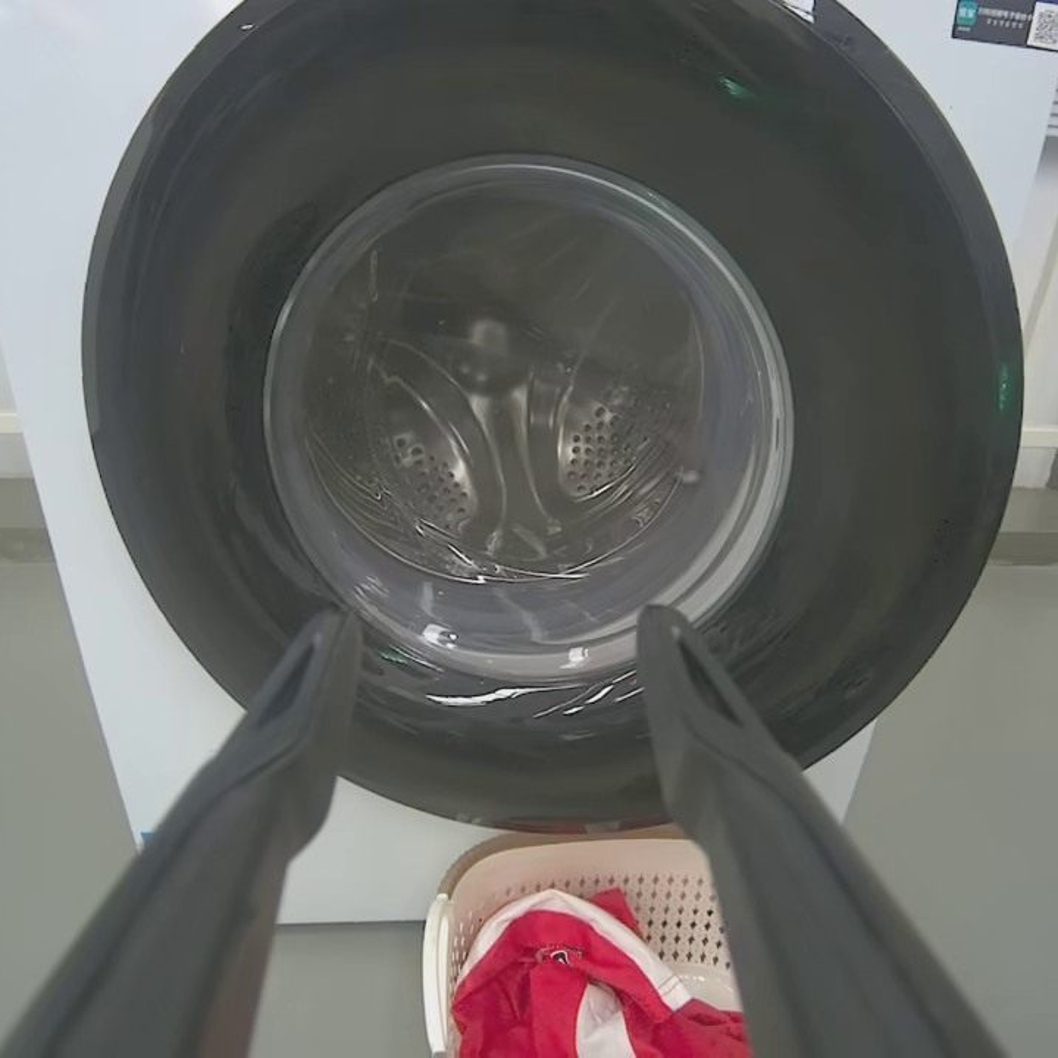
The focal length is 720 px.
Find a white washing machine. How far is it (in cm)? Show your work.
Position in the image: (504, 303)
Opposite edges: (31, 460), (1013, 460)
Span in pixels = 1013 - 31 = 982 px
Physical span ≈ 57.0 cm
Depth = focal length × physical span / span in pixels = 720 × 57.0 / 982 = 41.8 cm
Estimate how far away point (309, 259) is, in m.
0.408
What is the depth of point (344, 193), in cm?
38.7
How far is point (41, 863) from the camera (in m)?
0.746
